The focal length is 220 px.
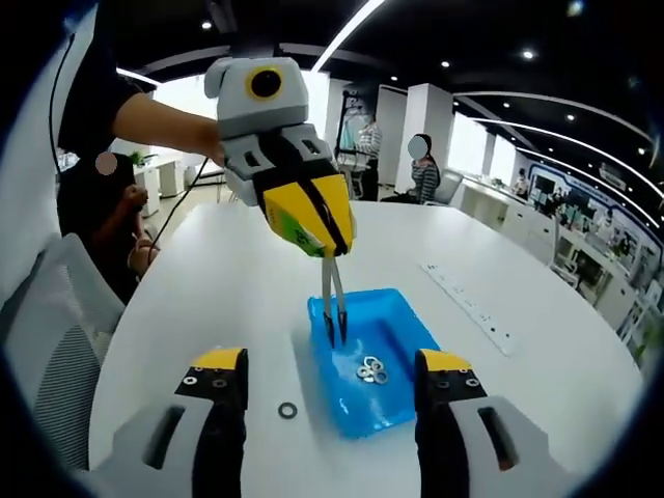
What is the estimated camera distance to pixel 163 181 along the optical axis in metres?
2.934

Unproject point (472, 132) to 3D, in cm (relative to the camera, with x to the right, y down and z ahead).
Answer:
(333.5, -290.4, 387.1)

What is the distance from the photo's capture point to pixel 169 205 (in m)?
2.801

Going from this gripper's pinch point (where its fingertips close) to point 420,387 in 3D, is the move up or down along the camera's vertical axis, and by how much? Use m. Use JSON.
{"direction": "down", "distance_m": 0.020}

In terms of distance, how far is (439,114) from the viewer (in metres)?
3.195

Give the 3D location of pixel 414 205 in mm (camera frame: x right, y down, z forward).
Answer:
(355, -208, 898)

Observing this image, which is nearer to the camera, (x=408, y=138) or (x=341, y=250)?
(x=341, y=250)

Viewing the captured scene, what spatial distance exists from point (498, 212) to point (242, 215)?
3.208m

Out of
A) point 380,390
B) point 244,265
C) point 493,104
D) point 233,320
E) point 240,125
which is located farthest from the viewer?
point 493,104

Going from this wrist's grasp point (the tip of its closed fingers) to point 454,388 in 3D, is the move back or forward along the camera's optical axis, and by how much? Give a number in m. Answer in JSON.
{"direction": "back", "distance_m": 0.036}

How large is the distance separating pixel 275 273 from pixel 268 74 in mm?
315

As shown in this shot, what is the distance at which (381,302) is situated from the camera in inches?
11.22

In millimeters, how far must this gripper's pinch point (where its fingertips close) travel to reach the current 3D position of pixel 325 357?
86

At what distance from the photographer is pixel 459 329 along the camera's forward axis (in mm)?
287

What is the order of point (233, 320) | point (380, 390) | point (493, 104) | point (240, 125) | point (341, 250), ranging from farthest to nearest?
point (493, 104)
point (233, 320)
point (380, 390)
point (240, 125)
point (341, 250)

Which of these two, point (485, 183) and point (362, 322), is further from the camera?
point (485, 183)

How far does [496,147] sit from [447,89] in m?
2.354

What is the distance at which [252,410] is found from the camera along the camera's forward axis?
0.165m

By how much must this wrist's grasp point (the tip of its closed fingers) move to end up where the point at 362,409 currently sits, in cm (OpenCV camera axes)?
(2.5, 9.5, 5.3)

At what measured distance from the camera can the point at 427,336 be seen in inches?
8.40

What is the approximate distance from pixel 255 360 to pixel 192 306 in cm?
14.0

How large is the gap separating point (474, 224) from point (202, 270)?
38.33 inches

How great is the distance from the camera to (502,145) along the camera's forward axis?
3.993 m

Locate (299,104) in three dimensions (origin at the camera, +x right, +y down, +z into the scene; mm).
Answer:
(-28, -122, 148)

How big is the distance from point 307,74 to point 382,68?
4.736 feet

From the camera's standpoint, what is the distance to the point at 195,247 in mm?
422

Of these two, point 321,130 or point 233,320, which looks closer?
point 233,320
